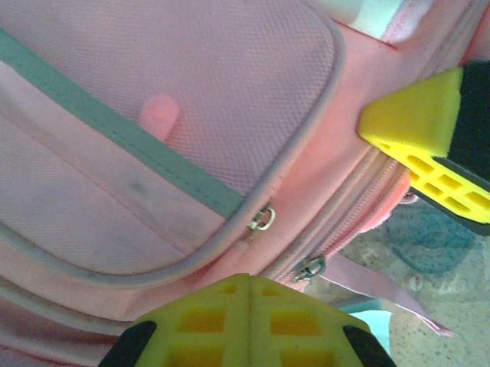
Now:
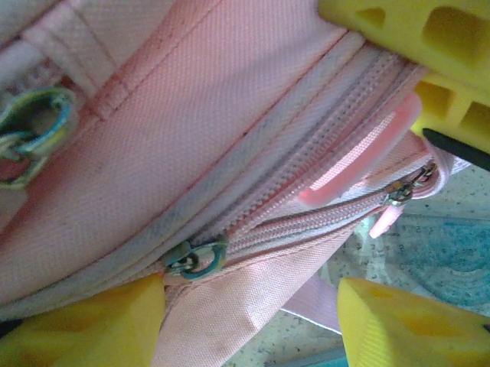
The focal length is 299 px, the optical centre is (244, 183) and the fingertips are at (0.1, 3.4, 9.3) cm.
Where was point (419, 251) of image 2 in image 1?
[401, 233]
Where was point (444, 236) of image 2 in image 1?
[420, 222]
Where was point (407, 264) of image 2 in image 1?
[391, 242]
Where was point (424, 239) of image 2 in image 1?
[405, 224]
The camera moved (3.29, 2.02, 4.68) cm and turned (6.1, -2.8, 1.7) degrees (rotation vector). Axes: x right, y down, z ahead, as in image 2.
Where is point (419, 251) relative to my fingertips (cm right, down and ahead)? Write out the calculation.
Match in image 1: (401, 233)
Lens distortion: small
Corrected for the turn = (401, 233) rotated by (-6.1, 2.8, -1.7) degrees = (426, 263)
Shift in y = 263 - 251 = 12 px
Pixels from centre = 263 - 183 = 80 px
Depth = (focal length * move down - pixels from centre * move ahead) / shift = (299 * 2.02 - 80 * 4.68) / 12 = (603.98 - 374.4) / 12 = 229.58 / 12 = 19.1 cm
Right of the camera ~ 11.3 cm
Down from the camera ~ 4.5 cm
From the fingertips = (right, down, depth) - fingertips = (11.3, 4.5, 19.1) - (0.1, 3.4, 9.3) = (11.2, 1.1, 9.8) cm
If I closed now, would that point be between the fingertips? no
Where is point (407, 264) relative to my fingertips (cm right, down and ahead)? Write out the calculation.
Match in image 1: (391, 242)
Lens distortion: small
Corrected for the turn = (391, 242) rotated by (-6.1, 2.8, -1.7) degrees = (416, 273)
Shift in x = 416 - 407 = 9 px, too small to triangulate
Depth ~ 19.2 cm
Right of the camera ~ 10.6 cm
Down from the camera ~ 5.3 cm
From the fingertips = (right, down, depth) - fingertips = (10.6, 5.3, 19.2) - (0.1, 3.4, 9.3) = (10.5, 1.9, 9.9) cm
If I closed now, would that point be between the fingertips? no
